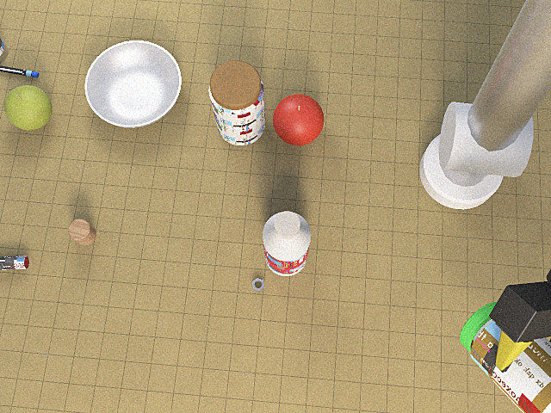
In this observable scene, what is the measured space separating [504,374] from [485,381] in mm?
289

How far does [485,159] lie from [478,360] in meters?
0.274

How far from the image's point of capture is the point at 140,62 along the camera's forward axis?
3.132 feet

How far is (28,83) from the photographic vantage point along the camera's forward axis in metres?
0.957

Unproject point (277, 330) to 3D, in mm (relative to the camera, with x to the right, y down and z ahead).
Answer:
(3, 168, 843)

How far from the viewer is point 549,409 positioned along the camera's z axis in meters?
0.520

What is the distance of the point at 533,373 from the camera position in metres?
0.535

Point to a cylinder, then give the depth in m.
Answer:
[82, 231], 0.851 m

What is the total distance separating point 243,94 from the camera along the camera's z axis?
80.3 cm

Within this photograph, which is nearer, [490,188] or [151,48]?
[490,188]

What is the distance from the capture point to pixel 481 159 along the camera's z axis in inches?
29.88

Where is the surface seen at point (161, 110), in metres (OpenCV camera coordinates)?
(-0.170, -0.143, 0.929)

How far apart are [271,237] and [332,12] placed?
43.4cm

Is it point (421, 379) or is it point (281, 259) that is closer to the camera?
point (281, 259)

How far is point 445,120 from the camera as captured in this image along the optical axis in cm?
81.1

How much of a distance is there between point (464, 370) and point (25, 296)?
1.977 ft

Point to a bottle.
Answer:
[286, 243]

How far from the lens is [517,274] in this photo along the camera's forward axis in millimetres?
863

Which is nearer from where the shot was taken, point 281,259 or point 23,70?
point 281,259
